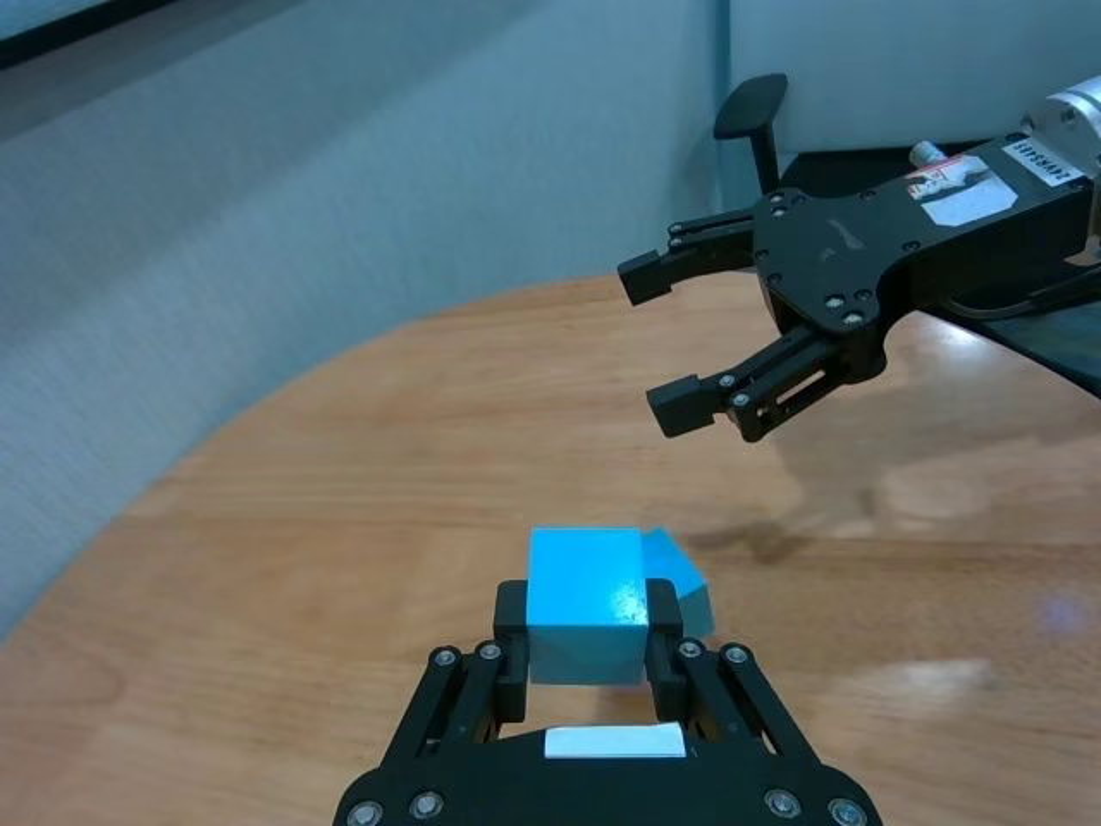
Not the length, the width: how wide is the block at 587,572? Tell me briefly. About 29 millimetres across.
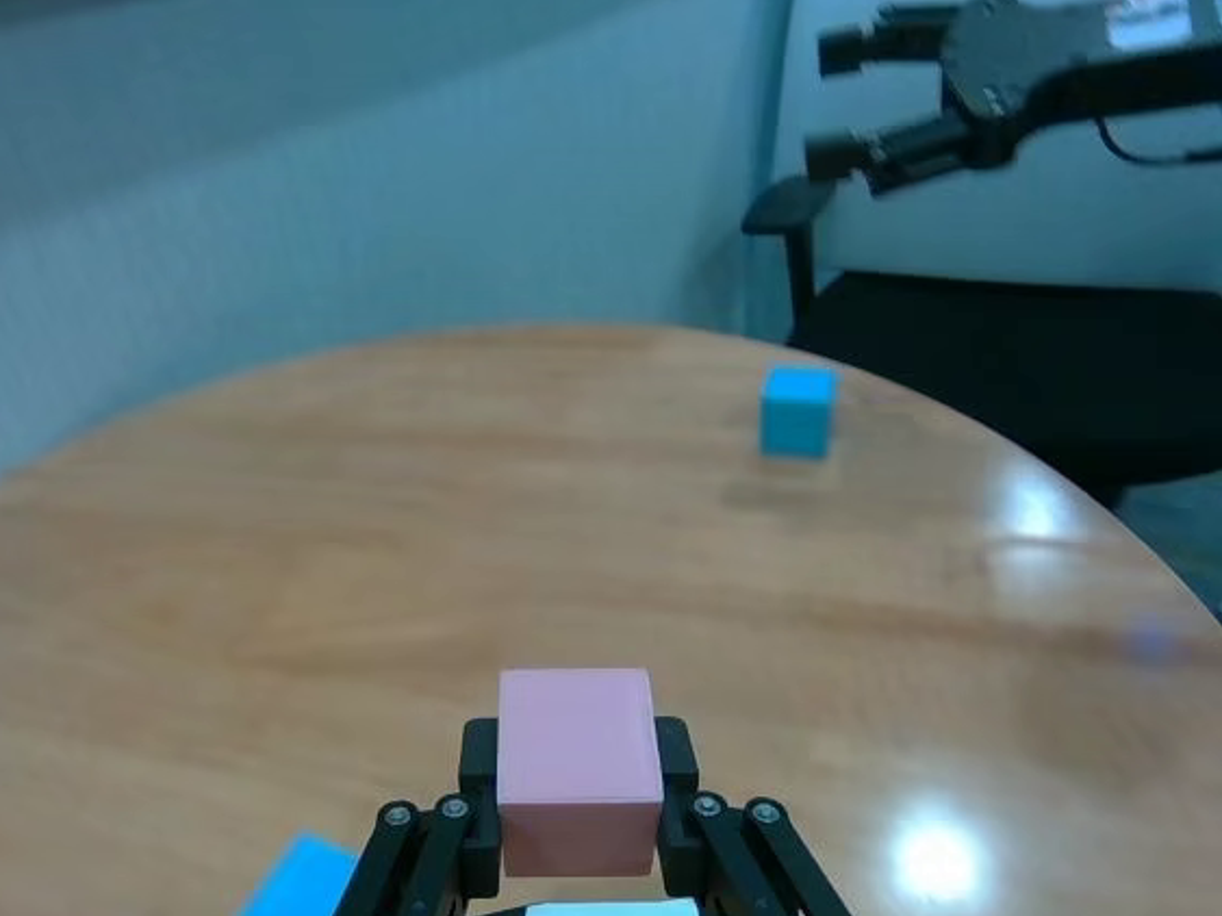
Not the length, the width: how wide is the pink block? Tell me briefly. About 29 millimetres across.
